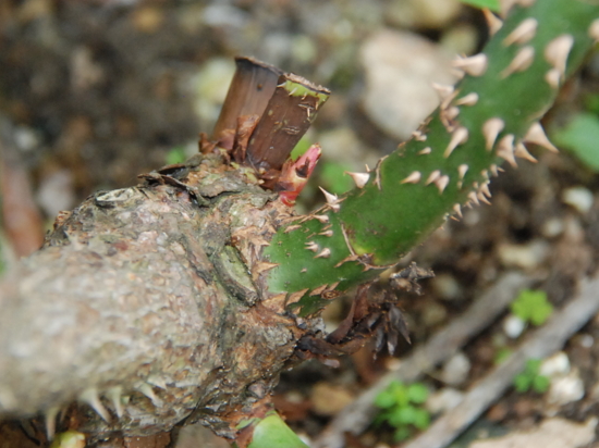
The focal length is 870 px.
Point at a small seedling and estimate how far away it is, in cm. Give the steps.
Position in the image: (403, 408)
Edges: (401, 382), (404, 439)
Apparent size = √((404 − 401)² + (439 − 382)²) = 57 px
True size ≈ 1.1 cm
Distance from the camera = focal length × true size / apparent size = 870 × 1.1 / 57 = 16.8 cm
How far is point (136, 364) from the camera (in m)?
0.110
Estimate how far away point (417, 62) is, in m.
0.203
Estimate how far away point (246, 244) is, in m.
0.122
